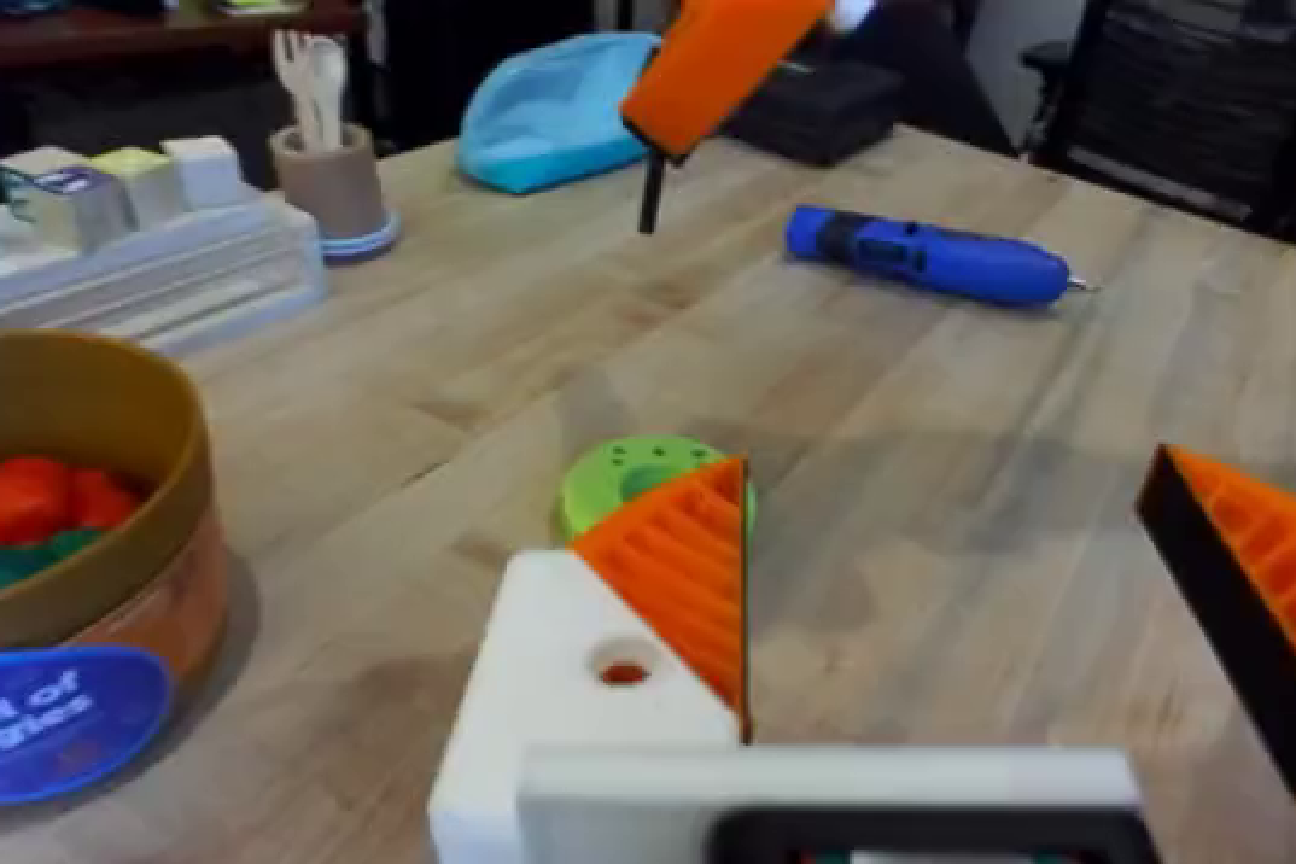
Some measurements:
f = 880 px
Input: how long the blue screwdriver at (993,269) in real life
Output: Somewhere around 23.4 centimetres.
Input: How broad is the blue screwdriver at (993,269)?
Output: I'd say 4.2 centimetres.
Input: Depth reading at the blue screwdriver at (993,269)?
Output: Looks like 61.3 centimetres.
